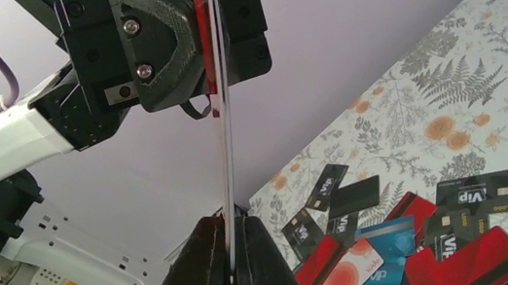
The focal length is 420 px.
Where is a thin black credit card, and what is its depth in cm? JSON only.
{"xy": [355, 196], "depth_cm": 60.8}
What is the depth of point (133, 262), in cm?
51.0
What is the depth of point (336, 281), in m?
0.528
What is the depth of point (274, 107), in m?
0.800
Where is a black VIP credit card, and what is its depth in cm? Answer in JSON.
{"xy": [333, 172], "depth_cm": 68.4}
